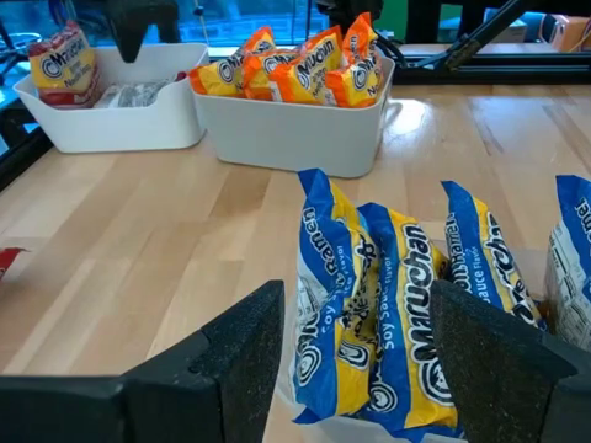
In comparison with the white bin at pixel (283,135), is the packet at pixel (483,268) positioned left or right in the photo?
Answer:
right
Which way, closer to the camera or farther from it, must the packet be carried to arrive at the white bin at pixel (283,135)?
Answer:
farther
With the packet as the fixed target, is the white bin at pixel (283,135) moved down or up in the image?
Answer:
down
